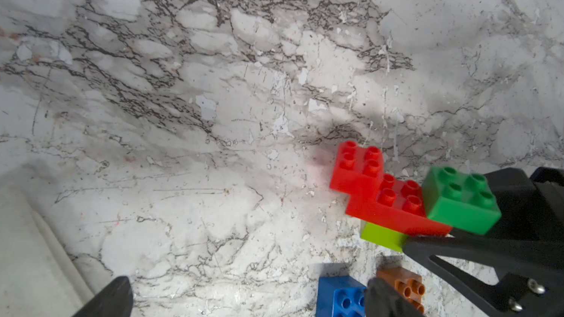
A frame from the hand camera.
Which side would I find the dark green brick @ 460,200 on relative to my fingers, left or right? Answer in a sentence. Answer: Compared with the jaws, the dark green brick @ 460,200 is off to the right.
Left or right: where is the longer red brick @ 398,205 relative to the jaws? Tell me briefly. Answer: The longer red brick @ 398,205 lies to the gripper's right.
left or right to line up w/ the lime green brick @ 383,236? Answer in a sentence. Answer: The lateral correction needed for the lime green brick @ 383,236 is to the right.
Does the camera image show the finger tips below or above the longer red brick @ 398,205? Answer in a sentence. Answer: In the camera image, the finger tips are below the longer red brick @ 398,205.
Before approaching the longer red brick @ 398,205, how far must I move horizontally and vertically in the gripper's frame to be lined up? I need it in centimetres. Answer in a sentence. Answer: It's 9.9 cm right and 2.0 cm down in the gripper's frame.
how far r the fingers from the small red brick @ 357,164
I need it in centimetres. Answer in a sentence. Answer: Measured from the fingertips, the small red brick @ 357,164 is 11.3 cm away.
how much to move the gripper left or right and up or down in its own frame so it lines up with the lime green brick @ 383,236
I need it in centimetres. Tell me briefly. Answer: You'd move 9.5 cm right and 4.5 cm down.
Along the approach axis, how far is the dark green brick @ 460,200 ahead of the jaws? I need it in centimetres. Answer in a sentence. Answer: Along the gripper's pointing direction, the dark green brick @ 460,200 lies ahead of the fingertips by 5.7 cm.
